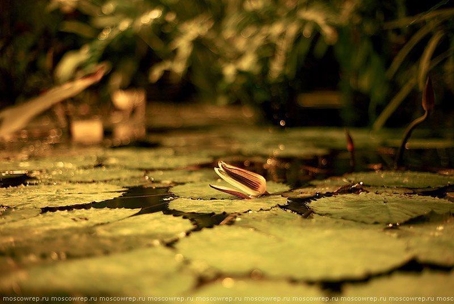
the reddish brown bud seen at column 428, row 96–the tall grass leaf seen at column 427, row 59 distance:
34.6cm.
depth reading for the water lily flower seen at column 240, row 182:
99.9cm.
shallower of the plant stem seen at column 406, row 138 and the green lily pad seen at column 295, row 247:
The green lily pad.
